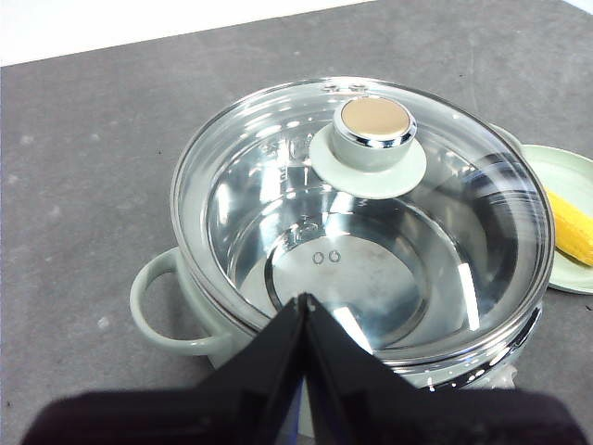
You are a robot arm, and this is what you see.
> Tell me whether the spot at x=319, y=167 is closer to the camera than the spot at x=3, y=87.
Yes.
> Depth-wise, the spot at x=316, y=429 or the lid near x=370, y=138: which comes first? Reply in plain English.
Going with the spot at x=316, y=429.
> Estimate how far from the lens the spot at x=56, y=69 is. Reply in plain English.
That's 633 millimetres.
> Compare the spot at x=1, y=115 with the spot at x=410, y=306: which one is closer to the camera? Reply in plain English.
Pretty sure it's the spot at x=410, y=306.
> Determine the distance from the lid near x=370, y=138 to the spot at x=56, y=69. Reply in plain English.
My estimate is 603 millimetres.
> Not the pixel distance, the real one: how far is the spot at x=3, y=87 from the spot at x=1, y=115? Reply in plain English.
I'd say 73 millimetres.
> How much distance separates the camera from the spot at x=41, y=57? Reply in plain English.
That's 645 millimetres.
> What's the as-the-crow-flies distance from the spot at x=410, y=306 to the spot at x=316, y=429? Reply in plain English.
About 236 millimetres apart.
